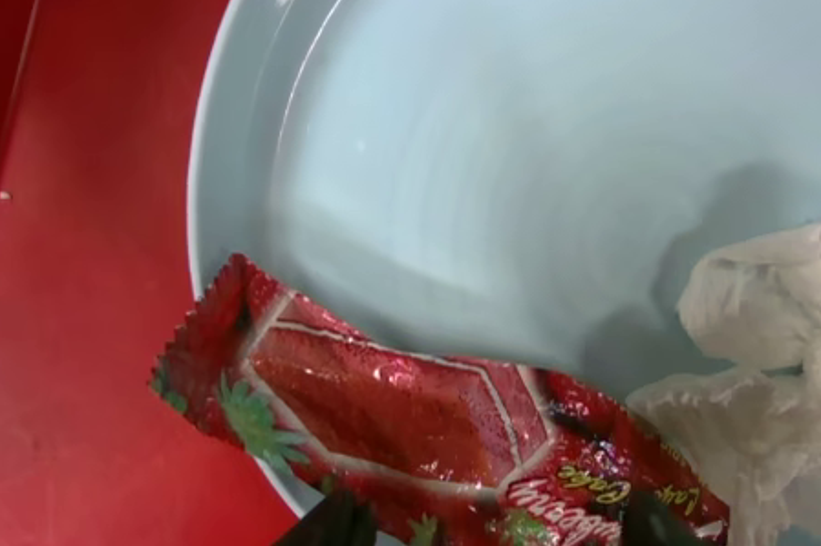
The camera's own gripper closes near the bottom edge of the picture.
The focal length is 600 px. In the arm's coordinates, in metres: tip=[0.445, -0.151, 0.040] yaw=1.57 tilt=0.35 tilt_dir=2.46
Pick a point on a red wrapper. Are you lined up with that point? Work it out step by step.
Red wrapper: at (443, 419)
Going straight down, the gripper lands at: (474, 478)
Error right in the image ≈ -0.006 m
Error up in the image ≈ 0.011 m
Image right, in the arm's axes = (cos(yaw), sin(yaw)) = (cos(1.57), sin(1.57)) = (0.001, 1.000)
Image up, in the arm's axes = (-sin(yaw), cos(yaw)) = (-1.000, 0.001)
Move = error right × image right + error up × image up = -0.006 × (0.001, 1.000) + 0.011 × (-1.000, 0.001) = (-0.011, -0.006) m
Target = tip + move = (0.445, -0.151) + (-0.011, -0.006) = (0.434, -0.157) m
Length of the move = √((-0.011)² + (-0.006)²) = 0.013 m
Lined up (within 0.02 m)? 0.013 < 0.02, so yes
